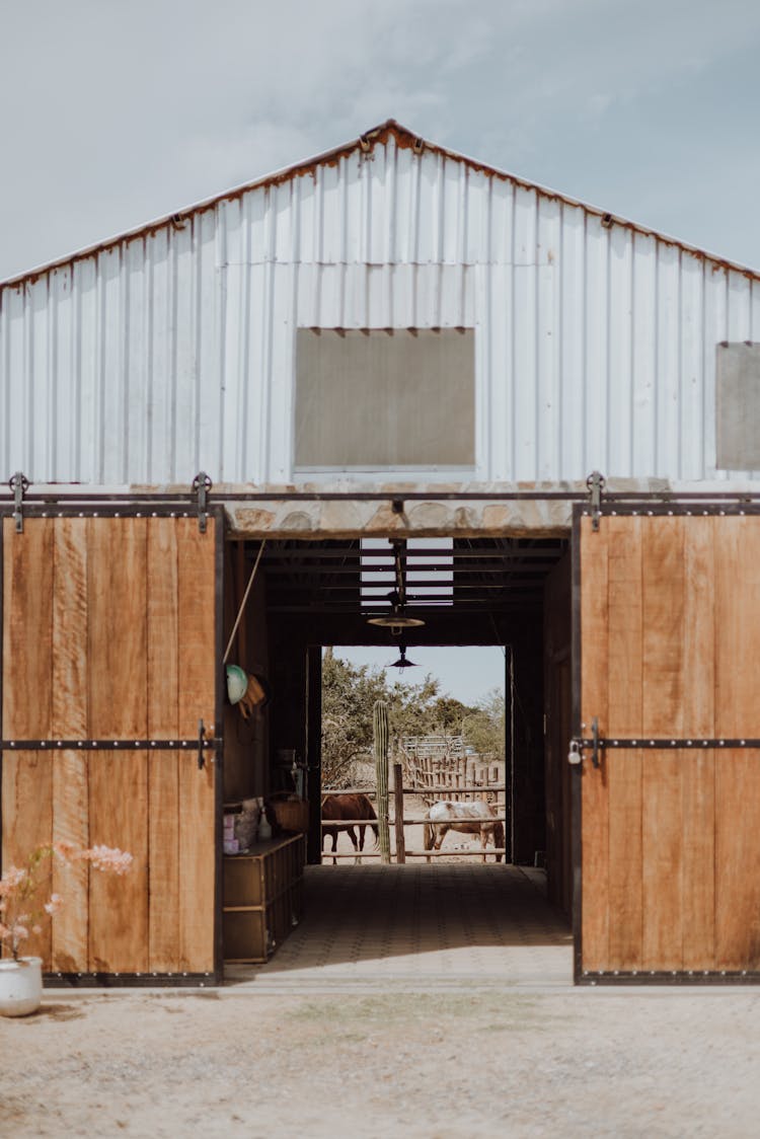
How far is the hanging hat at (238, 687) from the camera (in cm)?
889.1
